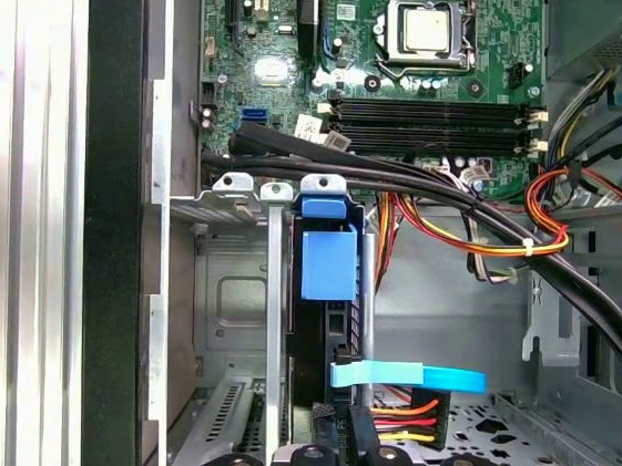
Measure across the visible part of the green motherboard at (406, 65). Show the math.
Real span ~ 24.8 cm
Edge pixels: (201, 65), (542, 65)
Span in pixels = 542 - 201 = 341 px
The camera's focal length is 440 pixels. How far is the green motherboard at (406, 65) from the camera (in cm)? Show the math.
Distance from the camera = focal length * real span / span in pixels = 440 * 24.8 / 341 = 32.0 cm
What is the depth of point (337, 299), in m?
0.168
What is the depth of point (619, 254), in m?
0.242
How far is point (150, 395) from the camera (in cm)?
15.4
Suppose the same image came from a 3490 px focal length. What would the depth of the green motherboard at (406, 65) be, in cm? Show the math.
Distance from the camera = focal length * real span / span in pixels = 3490 * 24.8 / 341 = 253.8 cm
